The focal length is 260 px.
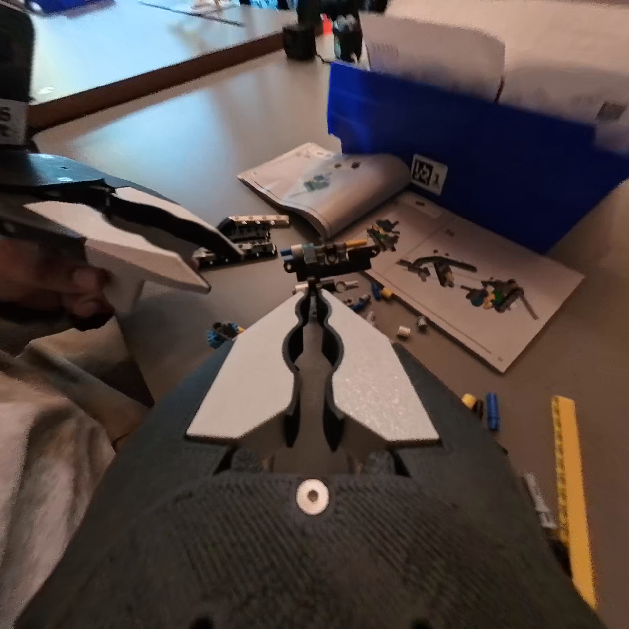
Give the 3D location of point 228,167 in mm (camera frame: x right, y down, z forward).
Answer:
(-121, -208, 373)

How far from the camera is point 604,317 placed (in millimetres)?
203

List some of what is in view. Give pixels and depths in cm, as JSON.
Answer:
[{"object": "open instruction booklet", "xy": [459, 289], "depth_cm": 22.5}, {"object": "yellow beam", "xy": [568, 476], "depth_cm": 14.6}]

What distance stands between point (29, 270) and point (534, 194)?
36.6 centimetres

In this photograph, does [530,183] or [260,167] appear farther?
[260,167]

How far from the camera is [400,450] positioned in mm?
62

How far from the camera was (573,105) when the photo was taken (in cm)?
16.7

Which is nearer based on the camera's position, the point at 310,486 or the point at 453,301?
the point at 310,486

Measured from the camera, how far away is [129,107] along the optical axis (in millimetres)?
527

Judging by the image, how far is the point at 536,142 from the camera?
188 millimetres

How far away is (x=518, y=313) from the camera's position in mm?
208

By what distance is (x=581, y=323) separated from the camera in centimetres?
20.3

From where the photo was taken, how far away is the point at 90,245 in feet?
0.46

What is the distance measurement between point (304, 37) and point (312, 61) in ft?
0.14

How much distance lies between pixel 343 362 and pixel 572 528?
16.1 centimetres

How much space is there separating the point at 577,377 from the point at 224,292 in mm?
281

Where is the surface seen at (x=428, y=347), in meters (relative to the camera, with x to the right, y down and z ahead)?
(0.088, 0.025, 0.202)

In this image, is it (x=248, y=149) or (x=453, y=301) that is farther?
(x=248, y=149)
